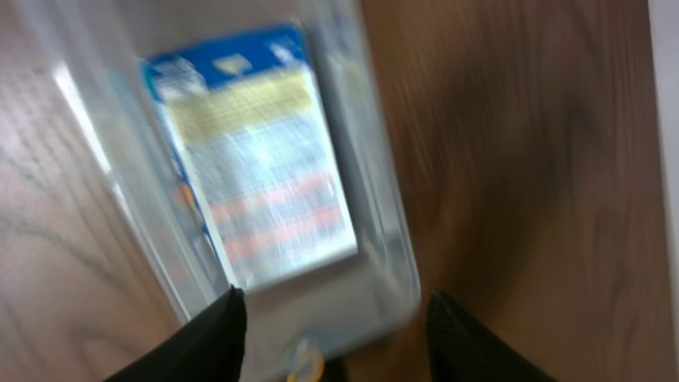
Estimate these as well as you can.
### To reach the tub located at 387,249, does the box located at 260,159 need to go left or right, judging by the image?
right

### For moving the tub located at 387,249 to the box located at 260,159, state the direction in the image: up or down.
up

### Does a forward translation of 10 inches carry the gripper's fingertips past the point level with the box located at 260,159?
Yes.

